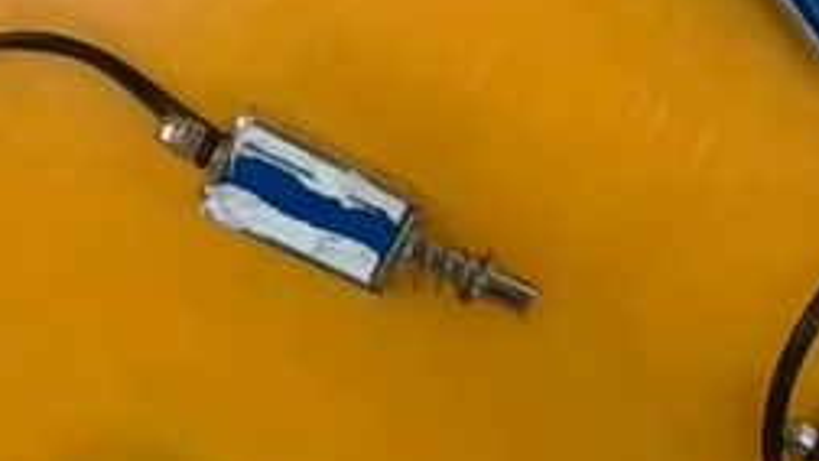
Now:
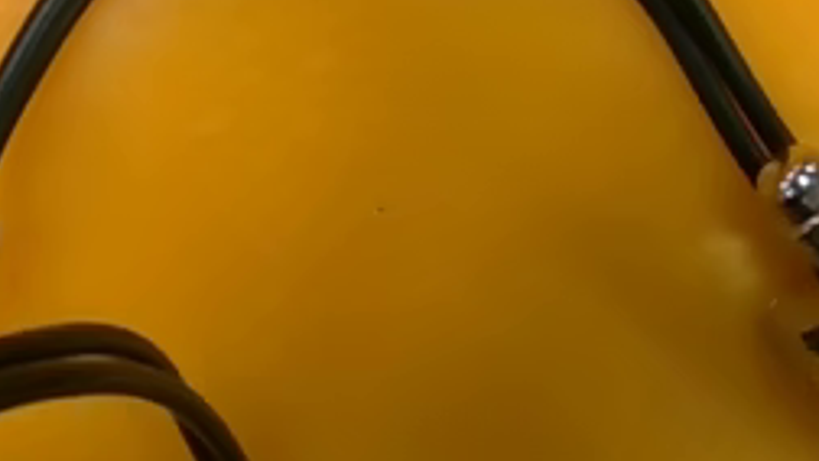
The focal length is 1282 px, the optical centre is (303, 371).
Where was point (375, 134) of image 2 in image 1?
[30, 129]
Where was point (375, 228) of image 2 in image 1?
[38, 169]
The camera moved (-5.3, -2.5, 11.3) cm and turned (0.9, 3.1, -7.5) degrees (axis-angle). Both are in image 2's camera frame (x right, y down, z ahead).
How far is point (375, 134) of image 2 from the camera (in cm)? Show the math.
Same point in image 1: (30, 129)
Lens distortion: small
Corrected for the turn = (30, 129) rotated by (-0.9, -3.1, 7.5) degrees = (-9, 108)
Disparity in x = -9 − 375 = -384 px
Pixels from centre = -9 − 303 = -312 px
Depth = (focal length × move right − pixels from centre × move ahead) ÷ disparity = (1282 × (-5.3) − (-312) × 11.3) ÷ (-384) = (-6794.6 − (-3525.6)) ÷ (-384) = -3269 ÷ (-384) = 8.5 cm
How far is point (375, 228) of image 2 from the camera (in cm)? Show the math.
Same point in image 1: (38, 169)
Lens distortion: small
Corrected for the turn = (38, 169) rotated by (-0.9, -3.1, 7.5) degrees = (-6, 150)
Disparity in x = -6 − 375 = -381 px
Pixels from centre = -6 − 303 = -309 px
Depth = (focal length × move right − pixels from centre × move ahead) ÷ disparity = (1282 × (-5.3) − (-309) × 11.3) ÷ (-381) = (-6794.6 − (-3491.7)) ÷ (-381) = -3302.9 ÷ (-381) = 8.7 cm
